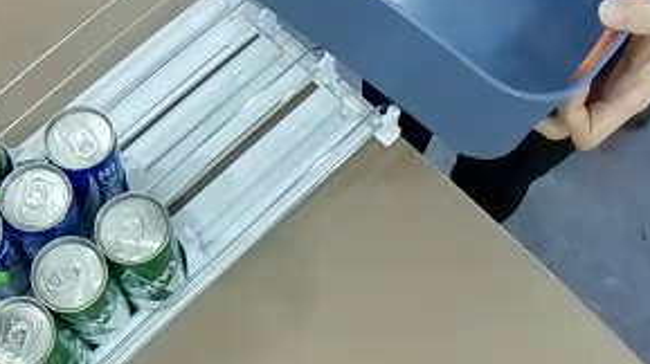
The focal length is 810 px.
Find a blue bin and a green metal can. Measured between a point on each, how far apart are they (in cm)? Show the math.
Blue bin: pixel (477, 32), depth ~ 50.5 cm
Green metal can: pixel (73, 284), depth ~ 52.5 cm
Offset across the image ~ 31.5 cm
Depth offset = 52.5 - 50.5 = 2.0 cm
Straight-line distance = sqrt(offset across the image**2 + depth offset**2) = sqrt(31.5**2 + 2.0**2) = 31.6 cm
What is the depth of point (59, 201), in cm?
54.5
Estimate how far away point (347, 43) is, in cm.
47.3
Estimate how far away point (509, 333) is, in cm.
65.1
